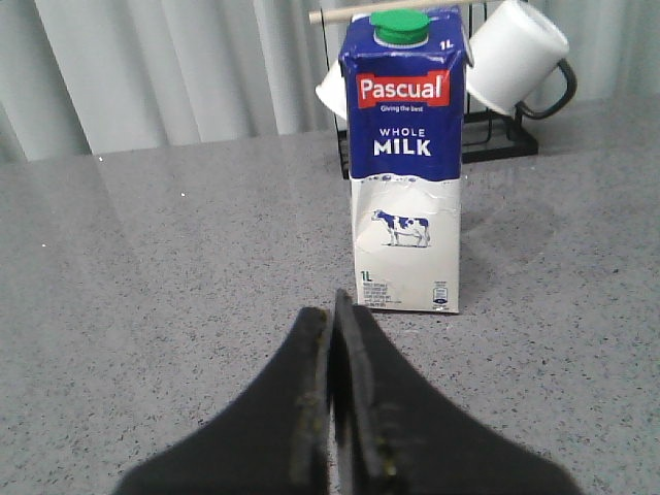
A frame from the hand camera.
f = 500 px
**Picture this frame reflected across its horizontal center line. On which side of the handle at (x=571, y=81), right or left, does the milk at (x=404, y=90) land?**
left

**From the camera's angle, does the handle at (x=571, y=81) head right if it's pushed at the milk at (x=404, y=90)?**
no

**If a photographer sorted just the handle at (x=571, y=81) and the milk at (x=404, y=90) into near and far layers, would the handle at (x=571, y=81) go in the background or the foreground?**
the background

